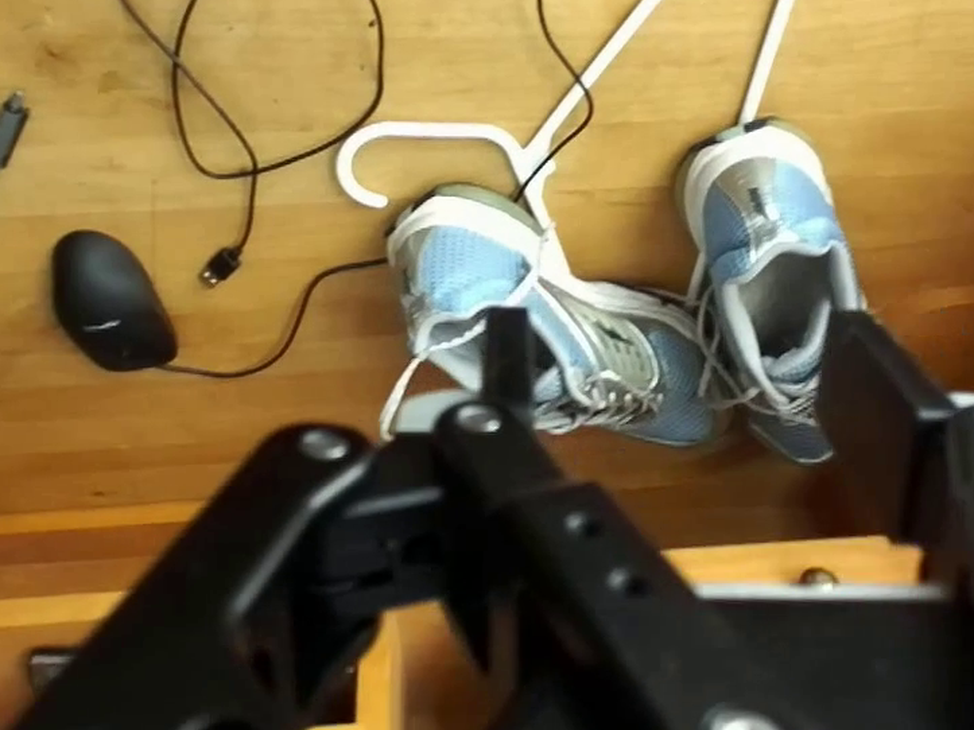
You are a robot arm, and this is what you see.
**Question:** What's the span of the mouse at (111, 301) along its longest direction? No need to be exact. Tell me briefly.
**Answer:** Lengthwise, the mouse at (111, 301) comes in at around 10 centimeters.

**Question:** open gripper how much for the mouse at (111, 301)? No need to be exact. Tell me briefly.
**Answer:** A gripper closing on the mouse at (111, 301) needs an opening of about 6 centimeters.

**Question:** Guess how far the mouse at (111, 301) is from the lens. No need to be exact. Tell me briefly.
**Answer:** Along the camera's viewing axis, the mouse at (111, 301) is 60 centimeters out.

